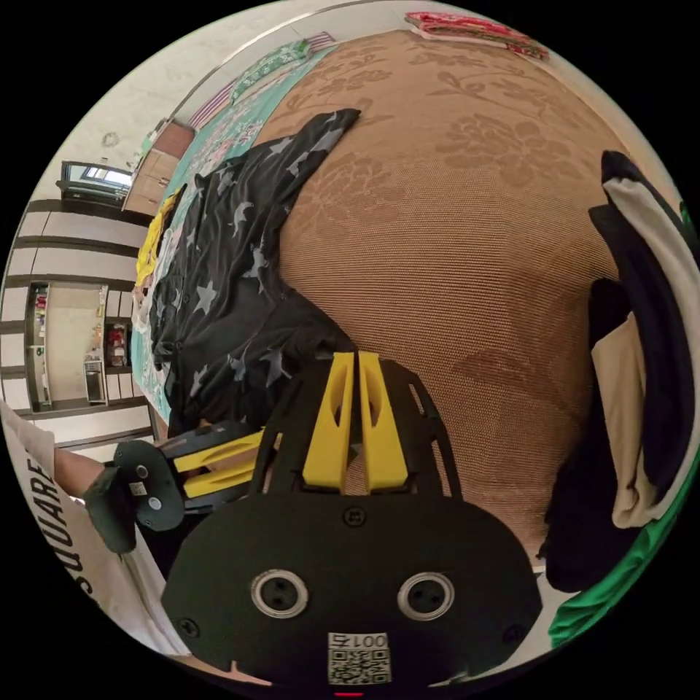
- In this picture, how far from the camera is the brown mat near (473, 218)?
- 15.6cm
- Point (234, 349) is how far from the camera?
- 27.8cm
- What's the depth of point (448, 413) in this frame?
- 17.6cm
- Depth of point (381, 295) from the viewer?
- 20.0cm
